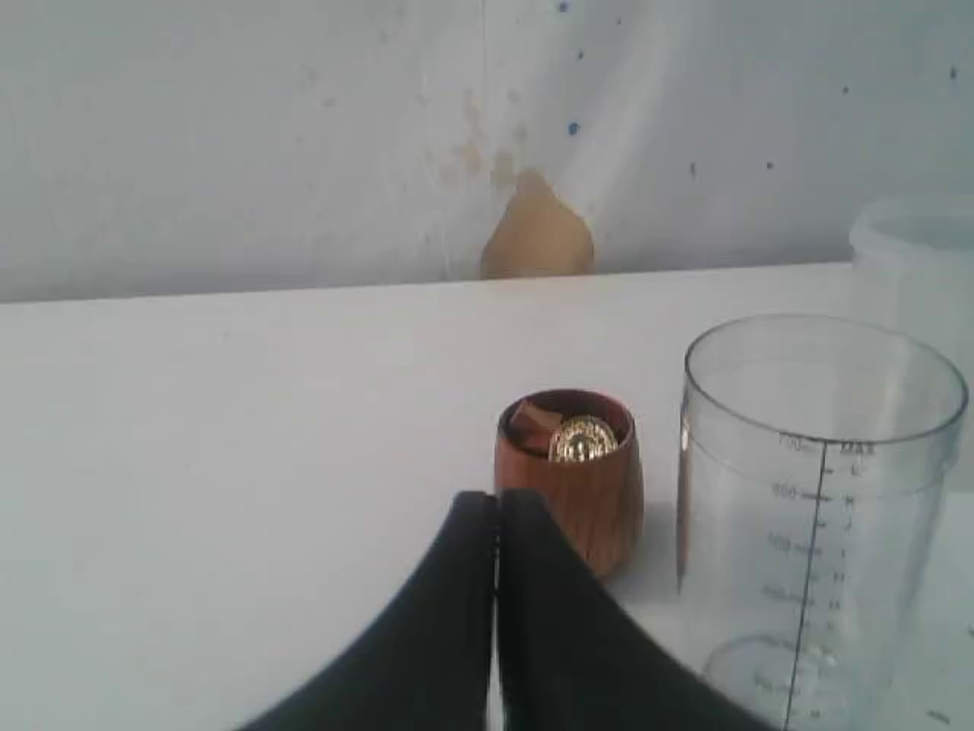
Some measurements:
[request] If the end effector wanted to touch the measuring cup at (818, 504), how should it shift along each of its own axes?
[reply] 0.101 m right / 0.061 m down / 0.100 m forward
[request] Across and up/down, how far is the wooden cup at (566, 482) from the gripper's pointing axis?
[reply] 0.035 m right / 0.111 m down
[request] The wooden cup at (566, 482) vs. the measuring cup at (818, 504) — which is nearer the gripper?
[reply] The measuring cup
